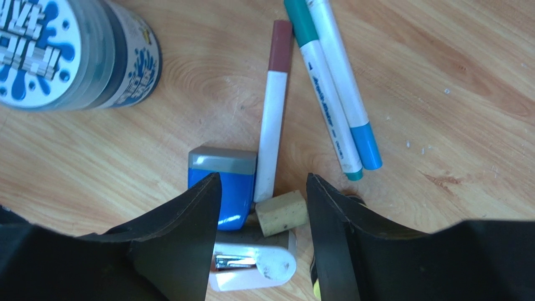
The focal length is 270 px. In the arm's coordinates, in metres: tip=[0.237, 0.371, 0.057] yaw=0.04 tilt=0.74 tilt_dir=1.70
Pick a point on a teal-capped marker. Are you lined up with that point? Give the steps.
Teal-capped marker: pixel (299, 16)
Going straight down, the gripper lands at: (267, 168)
Error right in the image ≈ 0.021 m
Error up in the image ≈ 0.093 m
Image right, in the arm's axes = (cos(yaw), sin(yaw)) = (cos(0.04), sin(0.04)) = (0.999, 0.040)
Image up, in the arm's axes = (-sin(yaw), cos(yaw)) = (-0.040, 0.999)
Move = error right * image right + error up * image up = 0.021 * (0.999, 0.040) + 0.093 * (-0.040, 0.999) = (0.017, 0.094) m
Target = tip + move = (0.237, 0.371) + (0.017, 0.094) = (0.254, 0.465) m
Length of the move = sqrt(0.017^2 + 0.094^2) = 0.096 m
Lined up (within 0.02 m)? 0.096 >= 0.02, so no
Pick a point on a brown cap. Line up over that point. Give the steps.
Brown cap: pixel (283, 36)
Going straight down, the gripper lands at: (267, 168)
Error right in the image ≈ 0.010 m
Error up in the image ≈ 0.083 m
Image right, in the arm's axes = (cos(yaw), sin(yaw)) = (cos(0.04), sin(0.04)) = (0.999, 0.040)
Image up, in the arm's axes = (-sin(yaw), cos(yaw)) = (-0.040, 0.999)
Move = error right * image right + error up * image up = 0.010 * (0.999, 0.040) + 0.083 * (-0.040, 0.999) = (0.007, 0.083) m
Target = tip + move = (0.237, 0.371) + (0.007, 0.083) = (0.244, 0.454) m
Length of the move = sqrt(0.007^2 + 0.083^2) = 0.083 m
Lined up already (within 0.02 m)? 0.083 >= 0.02, so no
